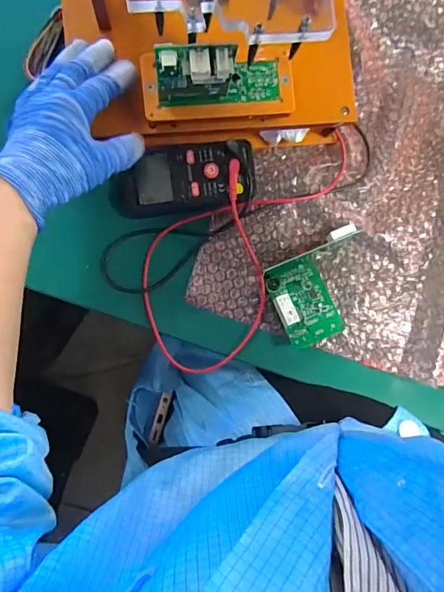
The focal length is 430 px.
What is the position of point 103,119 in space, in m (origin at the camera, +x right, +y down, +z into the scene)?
(-0.100, -0.149, 0.363)

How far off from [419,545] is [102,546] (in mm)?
164

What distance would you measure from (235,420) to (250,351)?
0.228ft

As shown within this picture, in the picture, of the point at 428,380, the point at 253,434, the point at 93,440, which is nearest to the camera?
the point at 253,434

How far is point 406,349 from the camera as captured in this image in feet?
1.44

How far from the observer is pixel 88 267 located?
41.1 centimetres

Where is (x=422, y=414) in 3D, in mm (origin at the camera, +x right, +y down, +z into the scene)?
(208, 123, 449)

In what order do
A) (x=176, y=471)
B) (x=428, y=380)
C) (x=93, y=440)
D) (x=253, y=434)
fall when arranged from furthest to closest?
(x=93, y=440) → (x=428, y=380) → (x=253, y=434) → (x=176, y=471)

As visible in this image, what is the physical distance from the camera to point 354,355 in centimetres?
43.8

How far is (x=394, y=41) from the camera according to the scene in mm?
441

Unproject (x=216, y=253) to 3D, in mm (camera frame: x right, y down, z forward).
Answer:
(-6, -43, 426)

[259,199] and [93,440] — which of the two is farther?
[93,440]

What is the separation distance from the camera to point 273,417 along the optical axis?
15.55 inches

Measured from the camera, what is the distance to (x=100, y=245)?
414mm

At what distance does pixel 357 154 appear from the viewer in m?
0.44

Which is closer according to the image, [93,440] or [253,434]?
[253,434]

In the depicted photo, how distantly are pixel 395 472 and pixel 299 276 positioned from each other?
234 millimetres

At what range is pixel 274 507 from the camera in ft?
0.68

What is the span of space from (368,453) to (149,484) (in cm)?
15.1

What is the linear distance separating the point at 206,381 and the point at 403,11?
1.388 ft

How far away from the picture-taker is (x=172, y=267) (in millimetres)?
430

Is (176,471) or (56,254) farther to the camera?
(56,254)

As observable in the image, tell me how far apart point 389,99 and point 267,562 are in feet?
1.45
